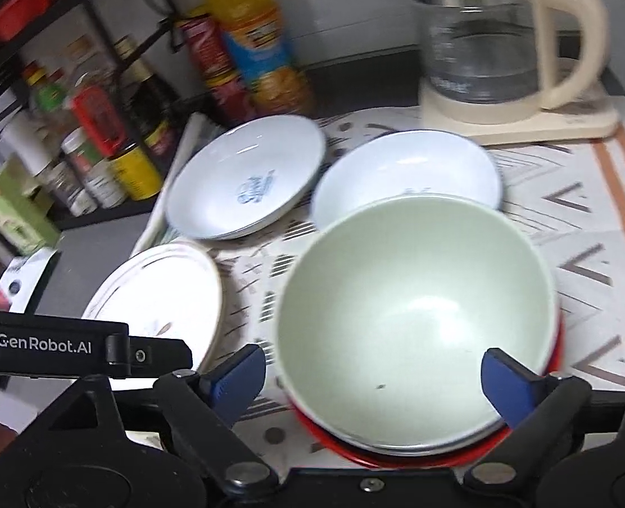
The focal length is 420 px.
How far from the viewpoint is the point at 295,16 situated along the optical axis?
51.5 cm

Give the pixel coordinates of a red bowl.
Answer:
(405, 457)

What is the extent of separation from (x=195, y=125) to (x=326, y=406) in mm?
437

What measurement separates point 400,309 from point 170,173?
0.355m

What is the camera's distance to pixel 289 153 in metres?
0.491

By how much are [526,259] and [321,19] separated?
18.21 inches

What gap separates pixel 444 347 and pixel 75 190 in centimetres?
59.7

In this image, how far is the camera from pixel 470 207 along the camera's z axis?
0.765ft

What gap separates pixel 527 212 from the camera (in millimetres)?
334

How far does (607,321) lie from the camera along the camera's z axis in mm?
249

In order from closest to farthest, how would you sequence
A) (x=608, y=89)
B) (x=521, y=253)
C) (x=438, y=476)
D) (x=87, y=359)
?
(x=438, y=476) → (x=87, y=359) → (x=521, y=253) → (x=608, y=89)

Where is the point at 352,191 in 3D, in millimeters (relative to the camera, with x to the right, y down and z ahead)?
(40, -62, 414)

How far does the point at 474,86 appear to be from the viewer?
0.360 meters

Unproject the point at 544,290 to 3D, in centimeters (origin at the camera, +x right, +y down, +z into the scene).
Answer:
(11.6, 1.9, 18.6)

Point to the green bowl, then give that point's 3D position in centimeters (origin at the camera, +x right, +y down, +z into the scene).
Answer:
[416,314], at (7.1, 4.2, 28.2)

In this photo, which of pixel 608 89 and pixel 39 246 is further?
pixel 39 246

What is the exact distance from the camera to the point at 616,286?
0.260 m

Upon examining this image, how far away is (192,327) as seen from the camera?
0.382 meters

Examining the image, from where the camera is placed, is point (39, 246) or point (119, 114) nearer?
point (119, 114)
